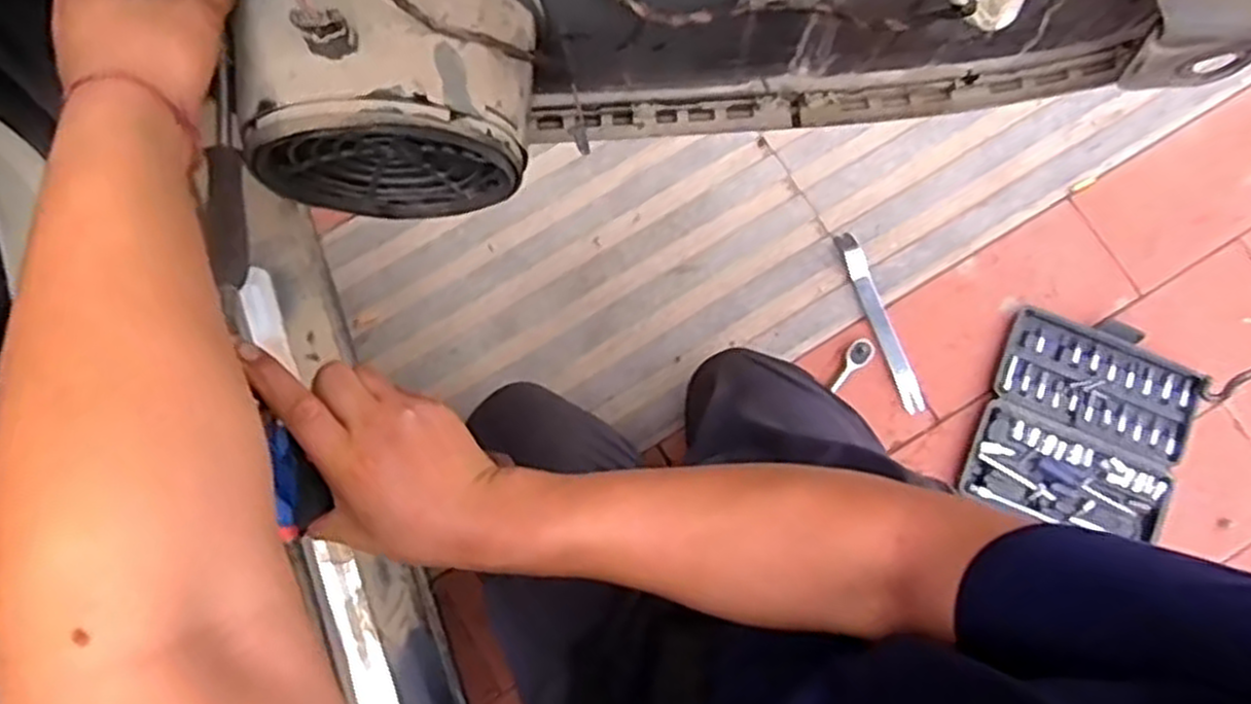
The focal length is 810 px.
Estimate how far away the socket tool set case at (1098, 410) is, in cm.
97.5
